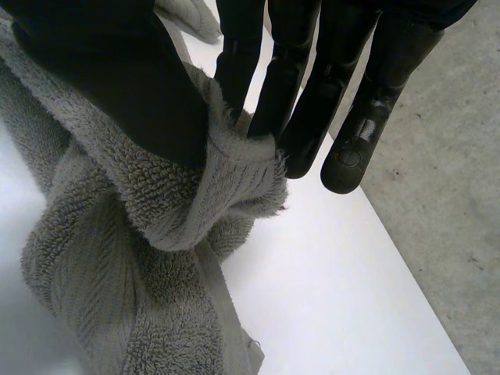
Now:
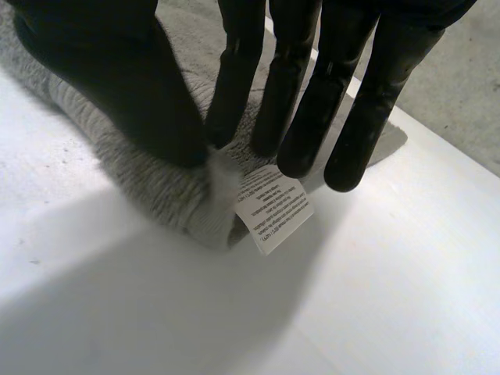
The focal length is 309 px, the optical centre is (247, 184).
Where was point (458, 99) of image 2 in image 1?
[438, 253]
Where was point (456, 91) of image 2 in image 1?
[439, 247]
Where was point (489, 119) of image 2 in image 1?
[455, 282]
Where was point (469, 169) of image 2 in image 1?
[422, 317]
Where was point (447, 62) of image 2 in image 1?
[440, 221]
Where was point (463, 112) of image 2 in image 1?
[438, 265]
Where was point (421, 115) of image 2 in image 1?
[404, 250]
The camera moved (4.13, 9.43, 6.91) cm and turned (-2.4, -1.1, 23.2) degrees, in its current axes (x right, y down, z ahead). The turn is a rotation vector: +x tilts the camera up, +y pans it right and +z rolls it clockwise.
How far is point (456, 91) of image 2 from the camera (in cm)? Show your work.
Match in image 1: (439, 247)
Lens distortion: small
Without the rotation = (439, 247) rotated by (2.4, 1.1, -23.2) degrees = (454, 152)
Shift in y = 152 − 91 = 61 px
Pixels from centre = 152 − 184 = -32 px
Depth = (focal length × move down − pixels from centre × move ahead) / shift = (309 × 9.43 − (-32) × 6.91) / 61 = (2913.87 − (-221.12)) / 61 = 3134.99 / 61 = 51.4 cm
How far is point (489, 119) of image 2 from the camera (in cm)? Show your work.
Match in image 1: (455, 282)
Lens distortion: small
Without the rotation = (455, 282) rotated by (2.4, 1.1, -23.2) degrees = (482, 178)
Shift in y = 178 − 119 = 59 px
Pixels from centre = 178 − 184 = -6 px
Depth = (focal length × move down − pixels from centre × move ahead) / shift = (309 × 9.43 − (-6) × 6.91) / 59 = (2913.87 − (-41.46)) / 59 = 2955.33 / 59 = 50.1 cm
